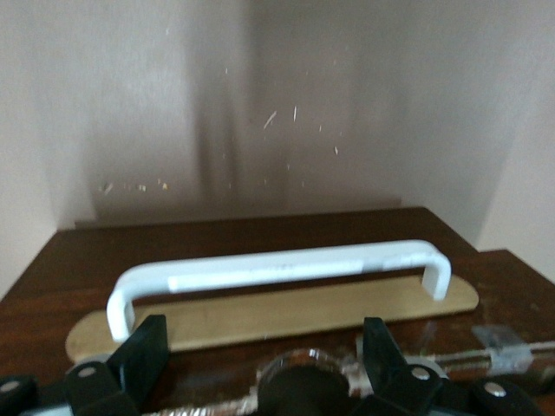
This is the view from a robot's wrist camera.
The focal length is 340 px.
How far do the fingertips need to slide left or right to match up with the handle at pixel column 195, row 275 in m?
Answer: 0.030 metres to the left
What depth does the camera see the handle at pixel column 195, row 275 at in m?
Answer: approximately 0.161 metres
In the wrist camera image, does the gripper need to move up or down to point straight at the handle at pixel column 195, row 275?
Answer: up
